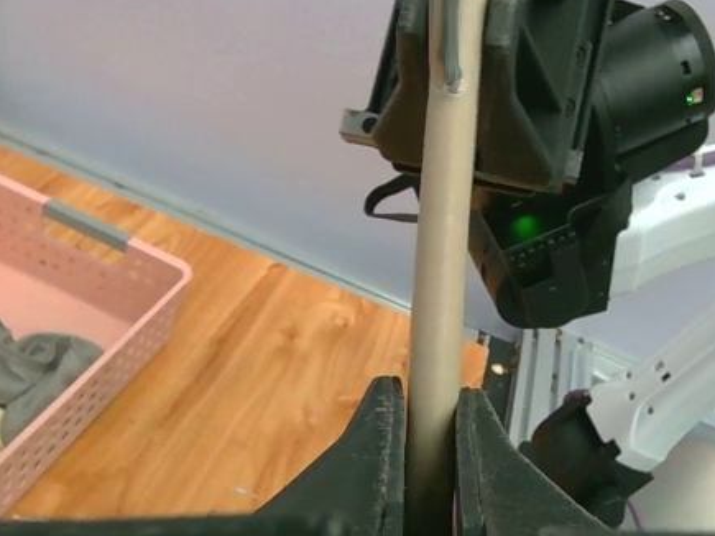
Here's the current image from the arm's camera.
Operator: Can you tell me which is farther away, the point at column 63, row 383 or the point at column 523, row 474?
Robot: the point at column 63, row 383
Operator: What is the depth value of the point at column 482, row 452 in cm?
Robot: approximately 10.1 centimeters
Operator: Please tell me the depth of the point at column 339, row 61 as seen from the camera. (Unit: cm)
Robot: approximately 76.3 centimeters
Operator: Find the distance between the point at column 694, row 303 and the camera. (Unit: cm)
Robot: approximately 78.4 centimeters
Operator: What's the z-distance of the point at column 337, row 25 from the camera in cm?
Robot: approximately 74.5 centimeters
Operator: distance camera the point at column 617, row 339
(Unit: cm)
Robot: approximately 84.0 centimeters
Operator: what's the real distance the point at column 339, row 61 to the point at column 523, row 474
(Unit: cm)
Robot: approximately 71.5 centimeters
